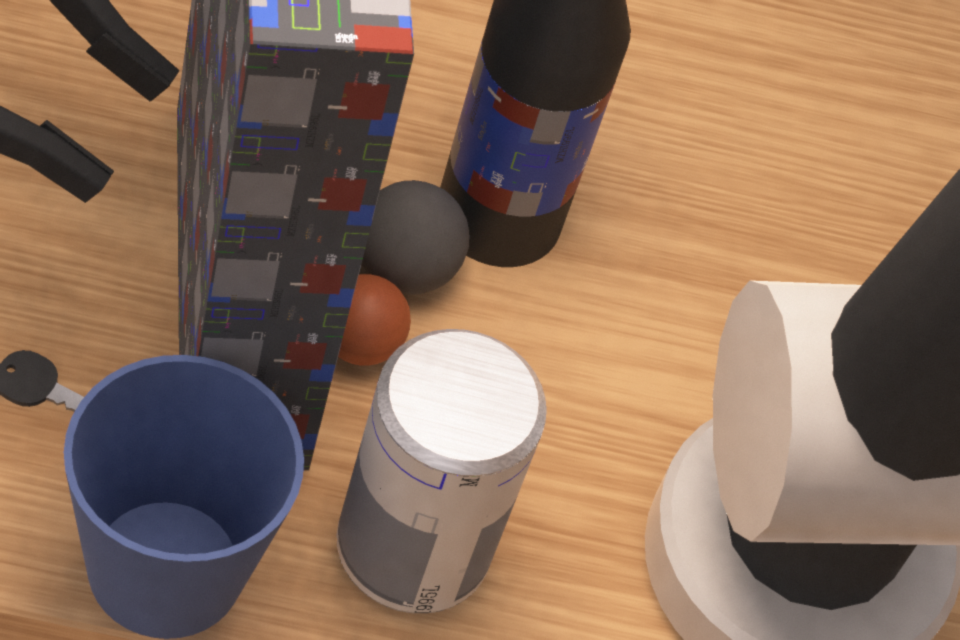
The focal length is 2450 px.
Do you think the can near x=439, y=469 or the ball near x=416, y=237 is closer to the camera? Looking at the can near x=439, y=469 and the ball near x=416, y=237, the camera sits closer to the can.
Is the cup near x=178, y=488 in excess of 200 cm from the lens? no
What's the camera depth reading for the spot at x=413, y=117? The spot at x=413, y=117 sits 116.6 cm from the camera.
Give me the depth of the spot at x=150, y=612. The estimated depth of the spot at x=150, y=612 from the camera is 96.4 cm.
